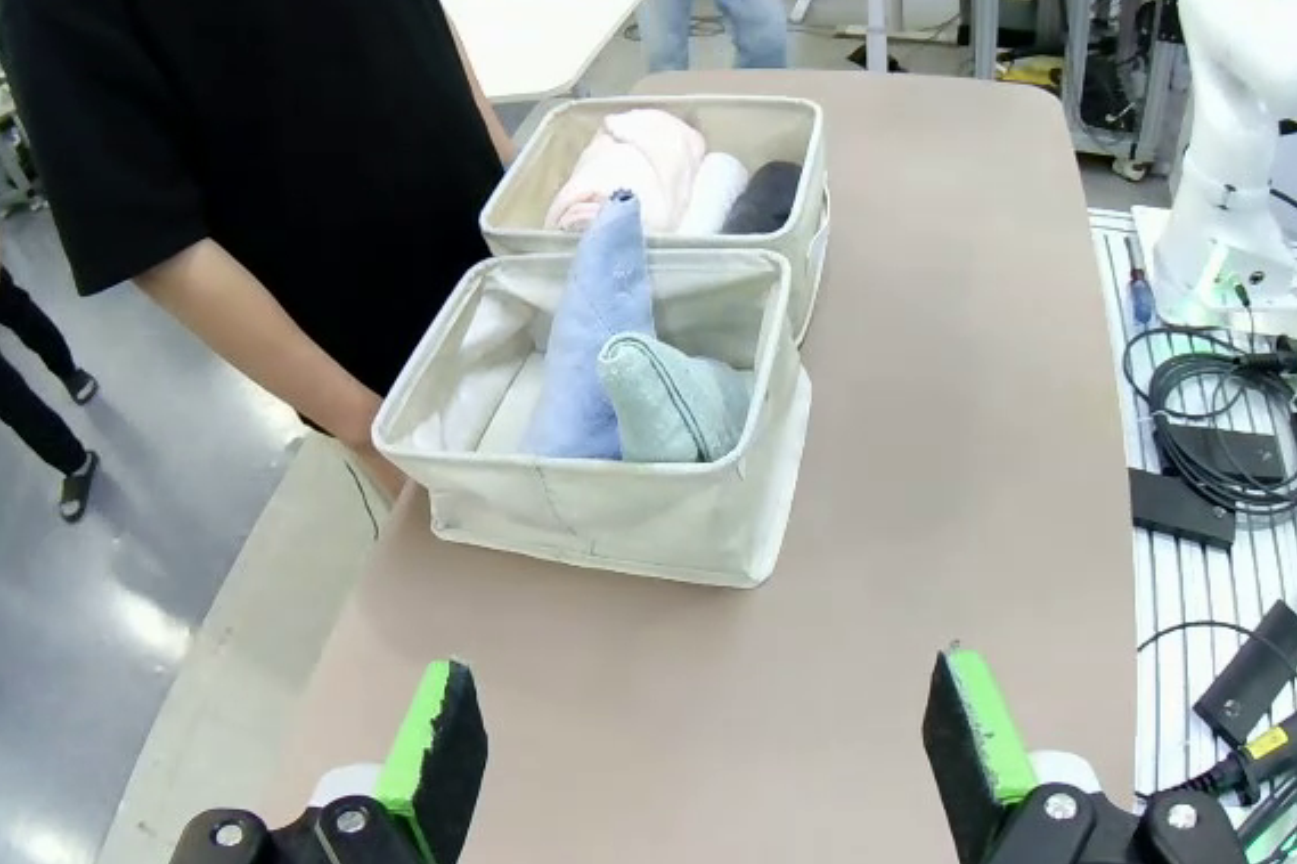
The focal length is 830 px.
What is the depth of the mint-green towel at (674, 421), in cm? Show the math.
Real span ≈ 7.1 cm
Opposite edges: (674, 347), (674, 461)
Apparent span = 461 − 347 = 114 px
Depth = focal length × real span / apparent span = 830 × 7.1 / 114 = 51.7 cm
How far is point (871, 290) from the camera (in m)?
0.760
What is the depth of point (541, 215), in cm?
78.7
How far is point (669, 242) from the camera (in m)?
0.641
